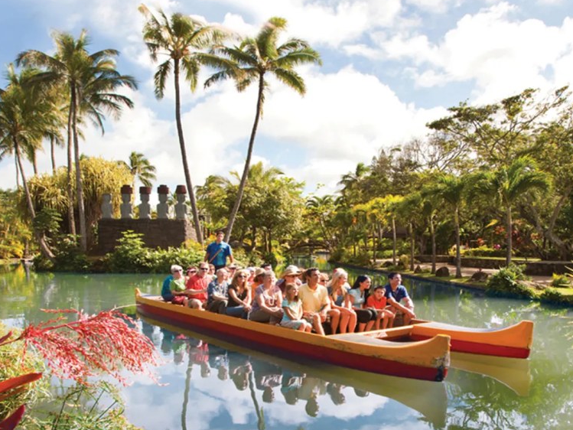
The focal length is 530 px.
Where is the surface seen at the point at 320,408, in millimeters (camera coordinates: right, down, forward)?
(364, 2095, 5756)

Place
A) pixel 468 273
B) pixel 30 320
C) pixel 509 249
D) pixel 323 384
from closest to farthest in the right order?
pixel 323 384, pixel 30 320, pixel 509 249, pixel 468 273

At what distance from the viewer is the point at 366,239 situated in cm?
3055

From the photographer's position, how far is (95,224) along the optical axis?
93.3 ft

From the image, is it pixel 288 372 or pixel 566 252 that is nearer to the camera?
pixel 288 372

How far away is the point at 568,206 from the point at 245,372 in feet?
66.5

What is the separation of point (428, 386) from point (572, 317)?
7.16m

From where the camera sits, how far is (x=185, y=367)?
24.4ft

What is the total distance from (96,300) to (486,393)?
11.2 metres

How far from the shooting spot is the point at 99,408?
542 cm

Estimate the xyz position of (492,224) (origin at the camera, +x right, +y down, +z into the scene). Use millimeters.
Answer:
(11565, 537, 29642)

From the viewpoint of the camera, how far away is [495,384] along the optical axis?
6818mm

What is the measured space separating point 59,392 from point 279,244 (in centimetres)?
3308

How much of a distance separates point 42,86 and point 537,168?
20903 millimetres

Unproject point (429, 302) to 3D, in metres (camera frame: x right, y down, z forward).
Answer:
(3.92, 2.40, 14.52)

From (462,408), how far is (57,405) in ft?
14.2

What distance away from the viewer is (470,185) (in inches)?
682

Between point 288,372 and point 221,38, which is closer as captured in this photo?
point 288,372

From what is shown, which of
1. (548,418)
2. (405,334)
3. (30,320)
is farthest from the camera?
(30,320)

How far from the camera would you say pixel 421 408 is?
5.92 meters

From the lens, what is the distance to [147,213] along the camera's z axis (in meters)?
25.5

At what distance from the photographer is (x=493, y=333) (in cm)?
757

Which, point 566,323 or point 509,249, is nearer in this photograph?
point 566,323
